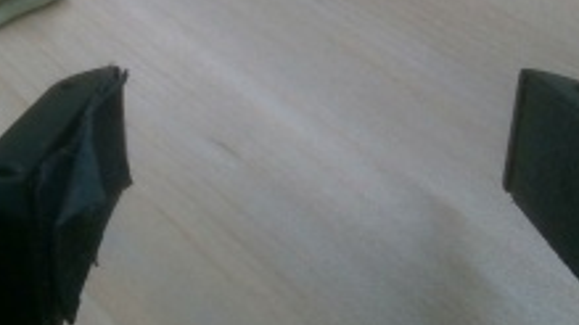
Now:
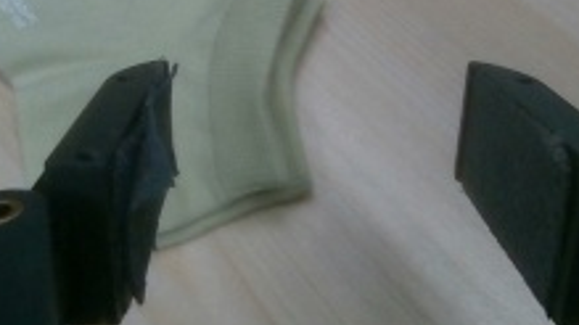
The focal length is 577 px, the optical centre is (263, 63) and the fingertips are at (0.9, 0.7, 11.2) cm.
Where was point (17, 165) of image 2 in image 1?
out of view
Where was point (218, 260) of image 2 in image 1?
out of view
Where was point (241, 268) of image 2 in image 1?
[2, 71]
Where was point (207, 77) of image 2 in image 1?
out of view
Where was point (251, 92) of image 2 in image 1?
out of view
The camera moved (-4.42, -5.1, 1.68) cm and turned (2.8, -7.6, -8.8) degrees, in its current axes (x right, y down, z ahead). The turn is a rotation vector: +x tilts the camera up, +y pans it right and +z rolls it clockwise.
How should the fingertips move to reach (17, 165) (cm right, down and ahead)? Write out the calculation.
In image 1: out of view, so can't triangulate
Estimated depth ≈ 16.3 cm
Right of the camera = (x − centre x) × depth ÷ focal length = (17 − 263) × 16.3 ÷ 577 = -6.9 cm
Down from the camera = (y − centre y) × depth ÷ focal length = (165 − 63) × 16.3 ÷ 577 = 2.9 cm
Offset = (right, down, depth) − fingertips = (-6.9, 2.9, 16.3) − (0.9, 0.7, 11.2) = (-7.8, 2.2, 5.1) cm
Is that point where the fingertips would close? no
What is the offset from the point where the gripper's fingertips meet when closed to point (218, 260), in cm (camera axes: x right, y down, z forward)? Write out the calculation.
In image 1: out of view, so can't triangulate
Estimated depth ≈ 14.4 cm
Right of the camera = (x − centre x) × depth ÷ focal length = (218 − 263) × 14.4 ÷ 577 = -1.1 cm
Down from the camera = (y − centre y) × depth ÷ focal length = (260 − 63) × 14.4 ÷ 577 = 4.9 cm
Offset = (right, down, depth) − fingertips = (-1.1, 4.9, 14.4) − (0.9, 0.7, 11.2) = (-2.0, 4.2, 3.2) cm
Is that point where the fingertips would close? no
